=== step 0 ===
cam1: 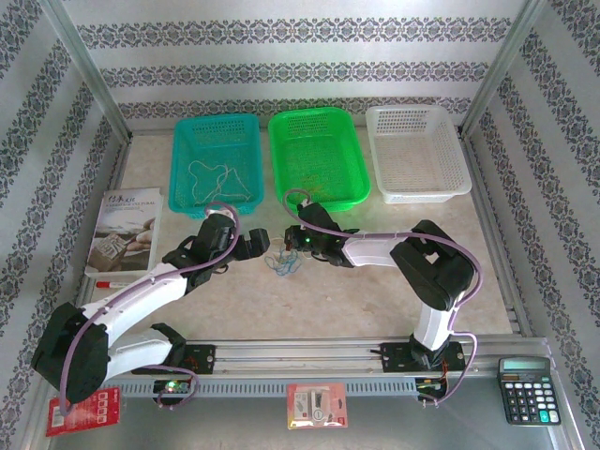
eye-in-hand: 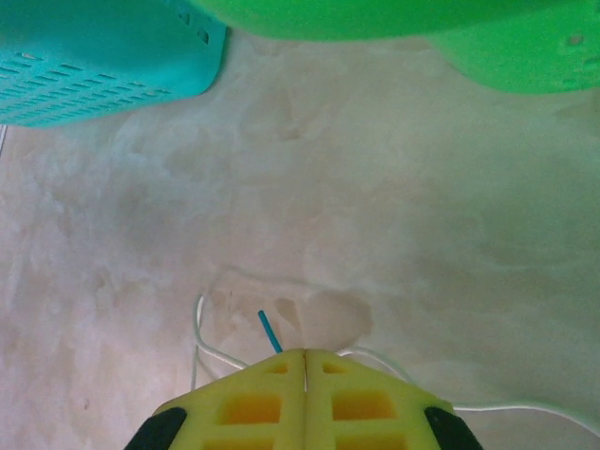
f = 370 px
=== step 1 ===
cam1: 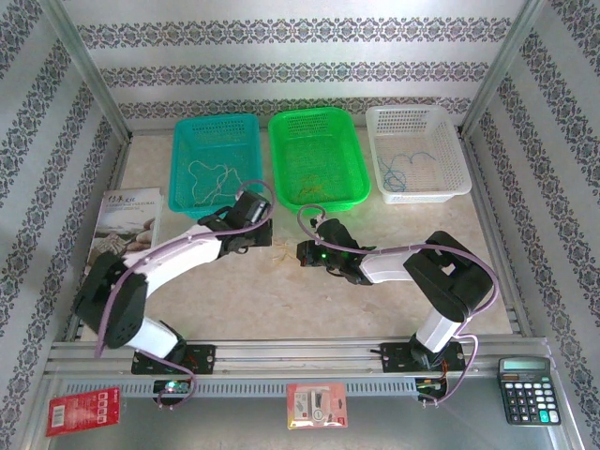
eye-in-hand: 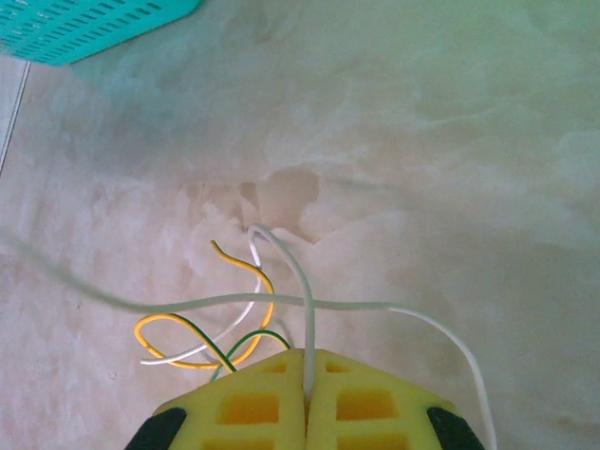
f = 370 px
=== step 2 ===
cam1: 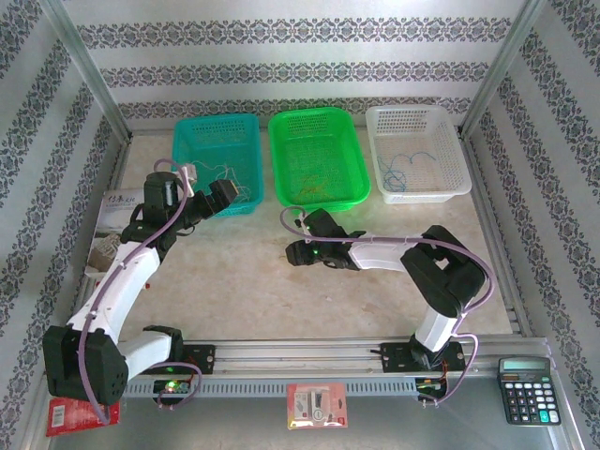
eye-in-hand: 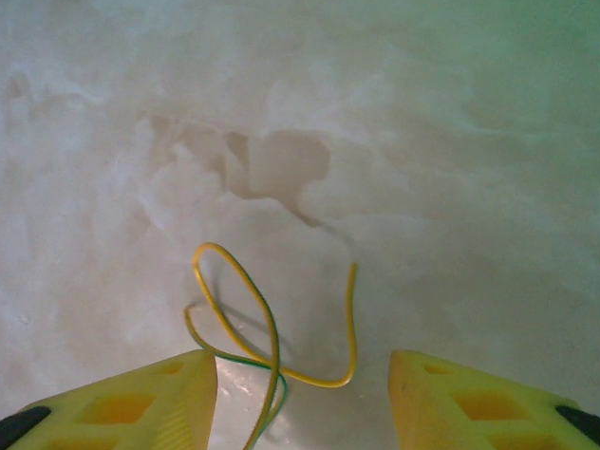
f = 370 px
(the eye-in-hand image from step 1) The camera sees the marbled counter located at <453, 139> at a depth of 10.7 cm.
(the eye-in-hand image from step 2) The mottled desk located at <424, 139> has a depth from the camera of 10.5 cm.
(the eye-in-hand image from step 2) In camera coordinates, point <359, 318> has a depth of 10.6 cm.
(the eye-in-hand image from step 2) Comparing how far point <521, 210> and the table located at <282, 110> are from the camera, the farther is the table located at <282, 110>.
